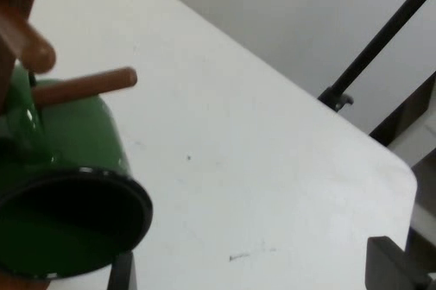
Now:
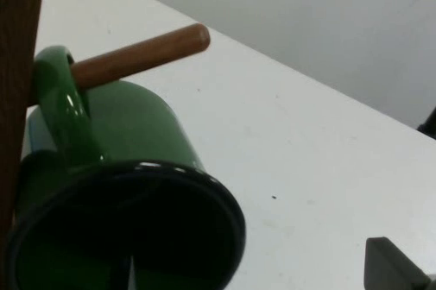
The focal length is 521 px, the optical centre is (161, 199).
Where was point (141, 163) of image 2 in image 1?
[80, 168]
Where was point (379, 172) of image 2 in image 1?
[277, 138]
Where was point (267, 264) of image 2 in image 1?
[174, 217]
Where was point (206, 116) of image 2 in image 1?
[139, 76]
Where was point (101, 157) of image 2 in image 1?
[52, 158]
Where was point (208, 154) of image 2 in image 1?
[137, 114]
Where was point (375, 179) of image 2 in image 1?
[273, 146]
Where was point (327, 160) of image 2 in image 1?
[236, 126]
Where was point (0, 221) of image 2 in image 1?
out of view
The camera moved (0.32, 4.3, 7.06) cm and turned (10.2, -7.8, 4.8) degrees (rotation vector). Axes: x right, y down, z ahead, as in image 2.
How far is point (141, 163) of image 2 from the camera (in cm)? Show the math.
Match in image 1: (80, 168)
Lens distortion: small
Corrected for the turn = (80, 168) rotated by (-10.2, 7.8, -4.8) degrees = (153, 265)
Disparity in y = 265 - 163 = 102 px
Pixels from centre = 265 - 199 = 66 px
Depth = (focal length * move down - pixels from centre * move ahead) / disparity = (521 * 4.3 - 66 * 7.06) / 102 = (2240.3 - 465.96) / 102 = 1774.34 / 102 = 17.4 cm
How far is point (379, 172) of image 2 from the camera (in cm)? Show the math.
Match in image 1: (277, 138)
Lens distortion: small
Corrected for the turn = (277, 138) rotated by (-10.2, 7.8, -4.8) degrees = (351, 218)
Disparity in y = 218 - 172 = 46 px
Pixels from centre = 218 - 199 = 19 px
Depth = (focal length * move down - pixels from centre * move ahead) / disparity = (521 * 4.3 - 19 * 7.06) / 46 = (2240.3 - 134.14) / 46 = 2106.16 / 46 = 45.8 cm
